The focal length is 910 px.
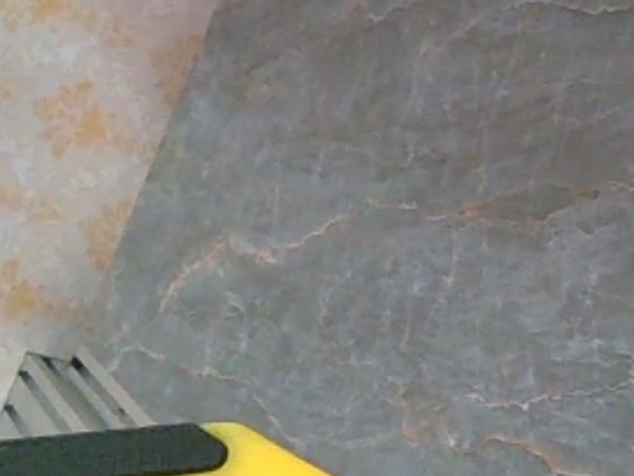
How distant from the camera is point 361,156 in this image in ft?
1.572

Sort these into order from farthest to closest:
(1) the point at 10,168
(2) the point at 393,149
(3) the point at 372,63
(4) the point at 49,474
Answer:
(1) the point at 10,168
(3) the point at 372,63
(2) the point at 393,149
(4) the point at 49,474

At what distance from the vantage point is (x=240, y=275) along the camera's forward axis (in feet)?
1.759

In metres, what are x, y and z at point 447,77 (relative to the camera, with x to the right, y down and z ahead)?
(0.063, -0.077, 0.442)

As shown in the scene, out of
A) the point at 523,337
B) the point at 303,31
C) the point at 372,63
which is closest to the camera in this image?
the point at 523,337

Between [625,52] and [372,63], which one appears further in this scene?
[372,63]

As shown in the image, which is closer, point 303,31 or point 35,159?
point 303,31

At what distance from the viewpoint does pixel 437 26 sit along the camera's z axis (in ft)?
1.515

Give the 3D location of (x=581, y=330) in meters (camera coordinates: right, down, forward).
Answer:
(0.099, 0.034, 0.330)

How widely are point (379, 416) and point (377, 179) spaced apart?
0.123 m

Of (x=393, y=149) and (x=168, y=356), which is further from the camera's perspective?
(x=168, y=356)

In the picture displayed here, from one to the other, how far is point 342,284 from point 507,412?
135mm

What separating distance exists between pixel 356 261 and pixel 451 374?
3.83 inches

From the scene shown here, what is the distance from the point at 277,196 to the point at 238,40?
14.7 cm

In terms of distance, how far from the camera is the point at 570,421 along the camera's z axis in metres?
0.320

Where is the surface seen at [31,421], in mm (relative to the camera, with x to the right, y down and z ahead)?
(-208, 137, 710)

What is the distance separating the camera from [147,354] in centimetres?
59.7

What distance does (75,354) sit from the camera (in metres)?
0.692

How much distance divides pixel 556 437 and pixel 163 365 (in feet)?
1.019

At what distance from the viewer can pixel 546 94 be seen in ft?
1.260

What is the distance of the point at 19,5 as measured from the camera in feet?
2.264

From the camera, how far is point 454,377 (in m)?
0.376

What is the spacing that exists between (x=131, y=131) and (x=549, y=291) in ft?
1.544
